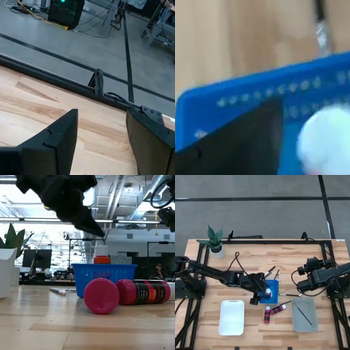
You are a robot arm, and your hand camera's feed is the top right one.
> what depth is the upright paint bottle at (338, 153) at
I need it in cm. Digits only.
12.7
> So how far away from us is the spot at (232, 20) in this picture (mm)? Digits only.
299
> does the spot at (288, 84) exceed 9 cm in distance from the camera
yes
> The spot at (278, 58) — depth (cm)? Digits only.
27.1
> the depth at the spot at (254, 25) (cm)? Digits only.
29.0
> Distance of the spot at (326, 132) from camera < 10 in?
yes
